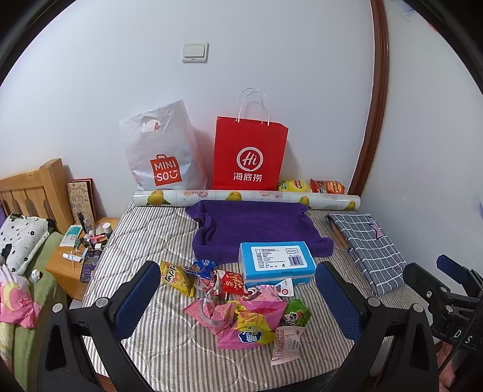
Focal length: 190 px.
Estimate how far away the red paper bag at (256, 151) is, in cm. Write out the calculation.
True size ≈ 22.6 cm
Opposite edges: (214, 150), (284, 153)
Size in the image = √((284 - 214)² + (153 - 150)²) = 70 px
Depth = focal length · true size / size in the image = 190 · 22.6 / 70 = 61.3 cm
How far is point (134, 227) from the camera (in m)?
0.477
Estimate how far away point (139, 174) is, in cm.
53.7
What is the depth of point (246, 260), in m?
0.362
